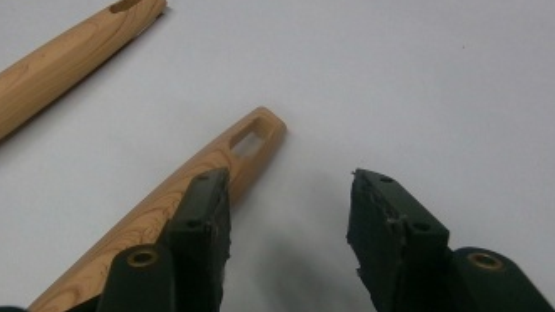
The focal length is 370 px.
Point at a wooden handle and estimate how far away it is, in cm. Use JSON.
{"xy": [4, 103], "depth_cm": 14.8}
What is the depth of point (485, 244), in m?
0.130
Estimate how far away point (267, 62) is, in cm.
17.7
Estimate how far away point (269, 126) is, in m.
0.145
